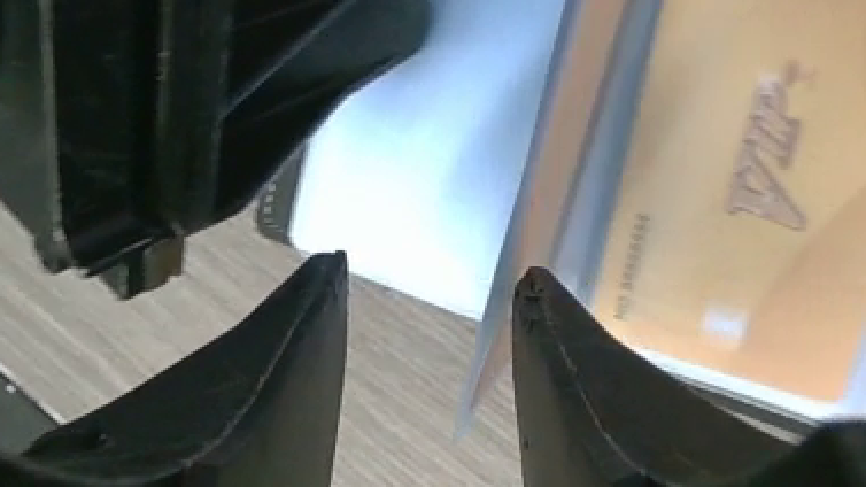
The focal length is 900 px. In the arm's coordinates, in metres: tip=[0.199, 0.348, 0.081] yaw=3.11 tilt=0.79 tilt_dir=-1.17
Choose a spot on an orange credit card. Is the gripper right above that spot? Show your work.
Orange credit card: at (784, 175)
Spot straight below the gripper: (521, 219)
Error right in the image ≈ 0.054 m
Error up in the image ≈ 0.013 m
Image right, in the arm's axes = (cos(yaw), sin(yaw)) = (cos(3.11), sin(3.11)) = (-1.000, 0.032)
Image up, in the arm's axes = (-sin(yaw), cos(yaw)) = (-0.032, -1.000)
Move = error right · image right + error up · image up = 0.054 · (-1.000, 0.032) + 0.013 · (-0.032, -1.000) = (-0.054, -0.011) m
Goal = tip + move = (0.199, 0.348) + (-0.054, -0.011) = (0.145, 0.337) m
Length of the move = √((-0.054)² + (-0.011)²) = 0.055 m
Lined up (within 0.02 m)? 0.055 ≥ 0.02, so no
